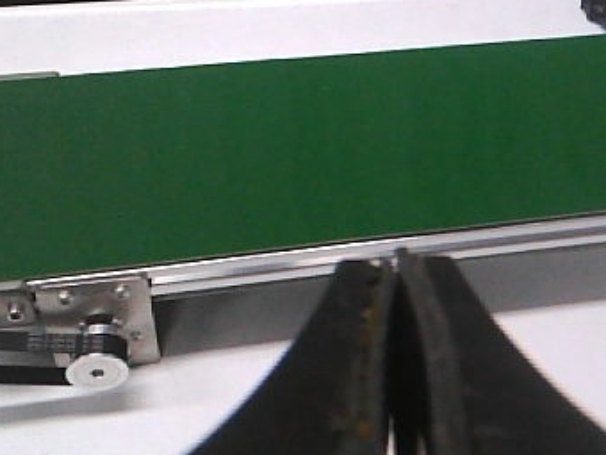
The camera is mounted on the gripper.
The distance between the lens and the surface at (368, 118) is 48.3 cm.
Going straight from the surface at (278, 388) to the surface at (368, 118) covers 40.4 cm.
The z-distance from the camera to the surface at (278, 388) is 8.7 cm.
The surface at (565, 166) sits 45.1 cm from the camera.
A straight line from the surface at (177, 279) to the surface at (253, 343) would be 6.5 cm long.
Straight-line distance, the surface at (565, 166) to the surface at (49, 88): 29.1 cm.
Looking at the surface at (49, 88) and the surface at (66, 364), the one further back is the surface at (49, 88).
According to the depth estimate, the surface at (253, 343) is 47.3 cm from the camera.
